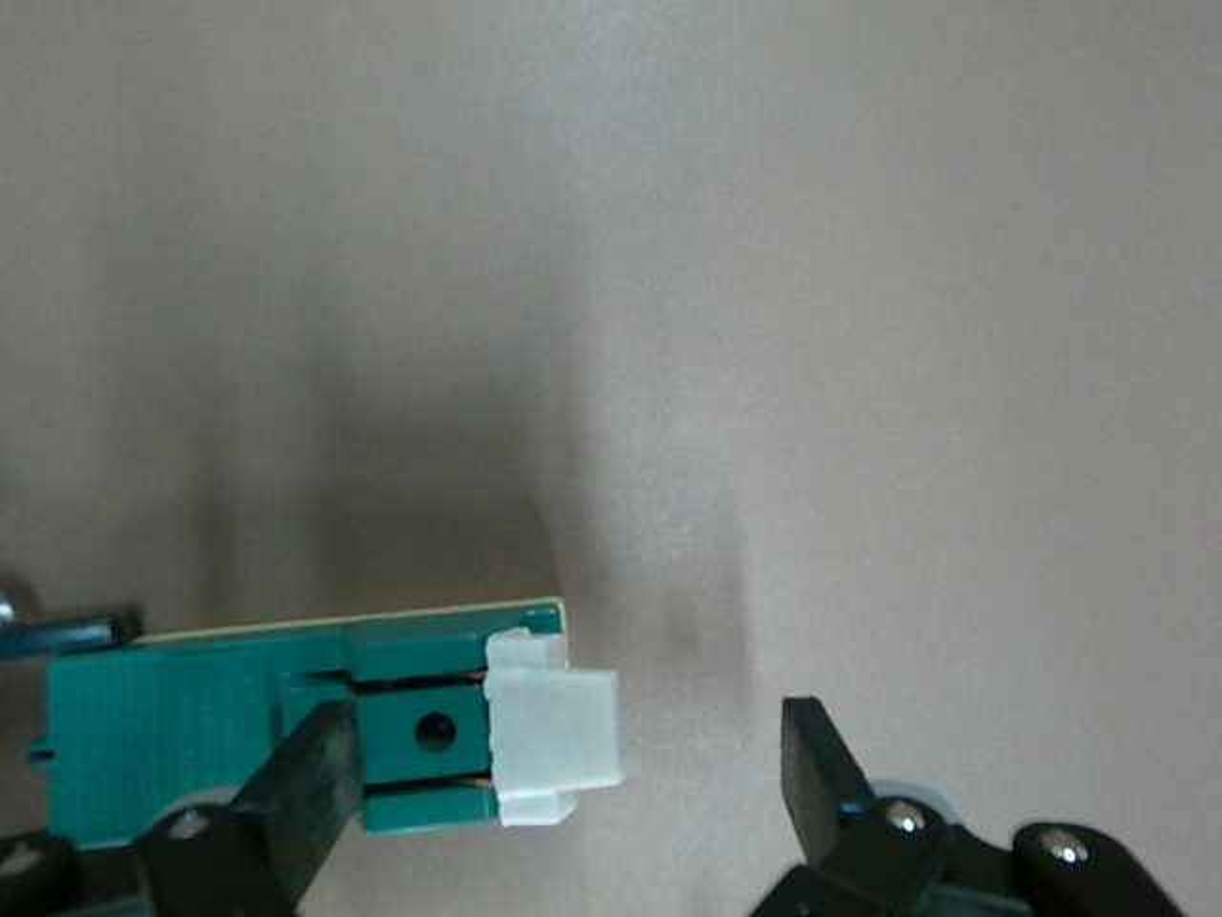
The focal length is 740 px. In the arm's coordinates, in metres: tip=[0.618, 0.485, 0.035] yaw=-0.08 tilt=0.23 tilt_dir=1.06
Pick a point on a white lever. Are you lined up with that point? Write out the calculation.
White lever: pixel (552, 734)
Spot straight below the gripper: (567, 730)
Error right in the image ≈ -0.003 m
Error up in the image ≈ 0.003 m
Image right, in the arm's axes = (cos(yaw), sin(yaw)) = (cos(-0.08), sin(-0.08)) = (0.997, -0.080)
Image up, in the arm's axes = (-sin(yaw), cos(yaw)) = (0.080, 0.997)
Move = error right × image right + error up × image up = -0.003 × (0.997, -0.080) + 0.003 × (0.080, 0.997) = (-0.003, 0.003) m
Target = tip + move = (0.618, 0.485) + (-0.003, 0.003) = (0.615, 0.488) m
Length of the move = √((-0.003)² + 0.003²) = 0.004 m
Lined up (within 0.02 m)? 0.004 < 0.02, so yes
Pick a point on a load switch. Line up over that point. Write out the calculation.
Load switch: pixel (231, 707)
Spot straight below the gripper: (567, 730)
Error right in the image ≈ -0.078 m
Error up in the image ≈ 0.005 m
Image right, in the arm's axes = (cos(yaw), sin(yaw)) = (cos(-0.08), sin(-0.08)) = (0.997, -0.080)
Image up, in the arm's axes = (-sin(yaw), cos(yaw)) = (0.080, 0.997)
Move = error right × image right + error up × image up = -0.078 × (0.997, -0.080) + 0.005 × (0.080, 0.997) = (-0.077, 0.011) m
Target = tip + move = (0.618, 0.485) + (-0.077, 0.011) = (0.541, 0.496) m
Length of the move = √((-0.077)² + 0.011²) = 0.078 m
Lined up before the move (within 0.02 m)? 0.078 ≥ 0.02, so no
